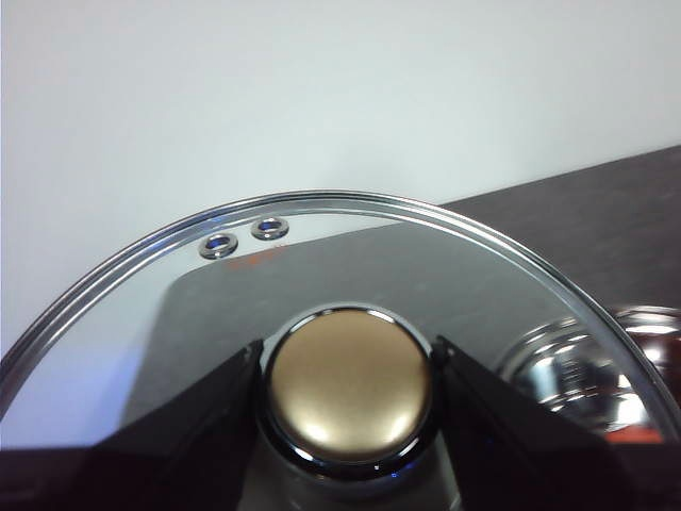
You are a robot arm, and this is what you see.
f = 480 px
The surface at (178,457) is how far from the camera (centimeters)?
Depth: 7.6 centimeters.
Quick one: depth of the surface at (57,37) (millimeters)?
Approximately 660 millimeters.
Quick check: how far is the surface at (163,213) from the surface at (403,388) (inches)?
Straight line: 31.0 inches.
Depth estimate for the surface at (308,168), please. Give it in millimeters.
Close to 802 millimeters.
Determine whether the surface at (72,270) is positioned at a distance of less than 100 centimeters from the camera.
Yes.
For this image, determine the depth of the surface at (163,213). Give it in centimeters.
It's about 81.9 centimeters away.
